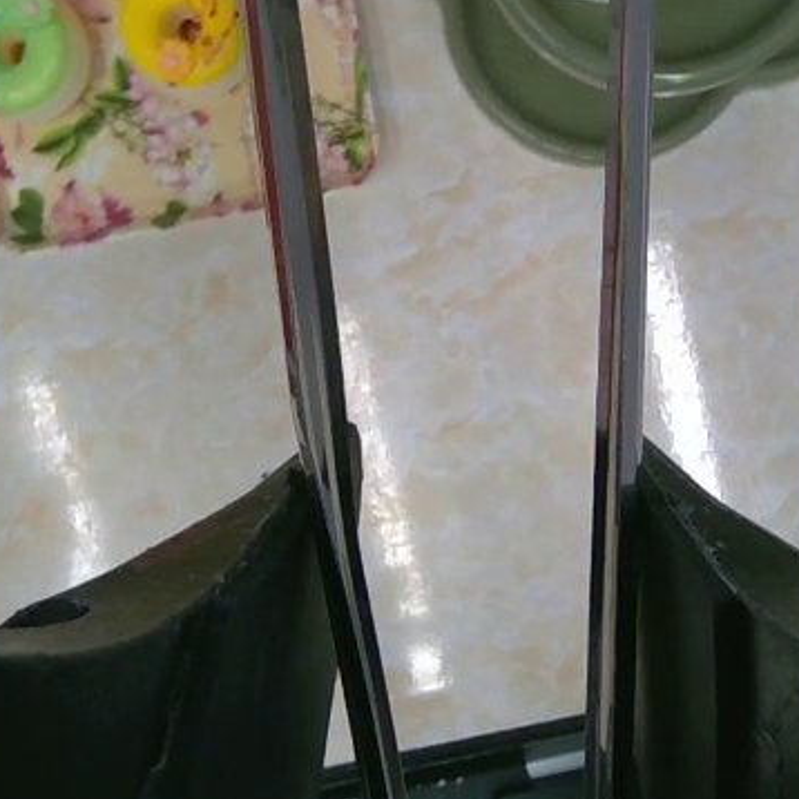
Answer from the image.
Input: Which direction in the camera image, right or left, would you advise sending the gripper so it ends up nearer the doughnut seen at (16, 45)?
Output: left
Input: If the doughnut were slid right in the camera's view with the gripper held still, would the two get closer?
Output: yes
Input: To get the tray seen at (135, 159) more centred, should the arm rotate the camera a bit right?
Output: no
